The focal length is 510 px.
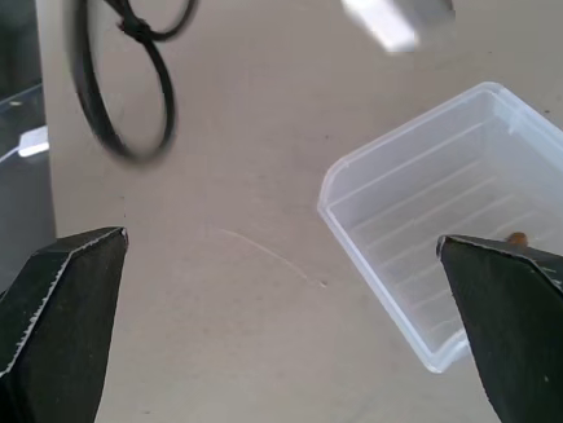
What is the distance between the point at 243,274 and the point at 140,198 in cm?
9.3

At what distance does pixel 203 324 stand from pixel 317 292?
6.3 centimetres

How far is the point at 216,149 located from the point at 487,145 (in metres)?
0.163

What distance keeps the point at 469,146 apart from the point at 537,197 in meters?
0.046

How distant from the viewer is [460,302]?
103 millimetres

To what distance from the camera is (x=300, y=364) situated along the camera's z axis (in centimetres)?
25.0

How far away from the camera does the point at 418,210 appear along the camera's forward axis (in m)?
0.282

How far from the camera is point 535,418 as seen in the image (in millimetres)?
79

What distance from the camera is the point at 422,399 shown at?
0.752 feet

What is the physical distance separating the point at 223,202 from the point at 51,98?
0.595ft

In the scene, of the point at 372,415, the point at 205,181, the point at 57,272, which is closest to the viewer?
the point at 57,272

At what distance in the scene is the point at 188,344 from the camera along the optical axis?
0.267 metres

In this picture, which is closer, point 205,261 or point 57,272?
point 57,272

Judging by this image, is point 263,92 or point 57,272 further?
point 263,92

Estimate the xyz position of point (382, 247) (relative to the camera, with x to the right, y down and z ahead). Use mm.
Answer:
(53, 19, 274)

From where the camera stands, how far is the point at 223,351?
26.1cm

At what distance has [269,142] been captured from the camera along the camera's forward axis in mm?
330

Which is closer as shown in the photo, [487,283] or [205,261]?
[487,283]

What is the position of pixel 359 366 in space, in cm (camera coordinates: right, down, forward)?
(3.6, 7.2, 24.3)

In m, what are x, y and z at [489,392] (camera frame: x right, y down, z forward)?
(0.036, 0.031, 0.091)

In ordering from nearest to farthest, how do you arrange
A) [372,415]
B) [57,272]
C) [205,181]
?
[57,272] → [372,415] → [205,181]

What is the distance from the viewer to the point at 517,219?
10.53 inches

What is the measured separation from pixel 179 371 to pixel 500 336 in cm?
20.3
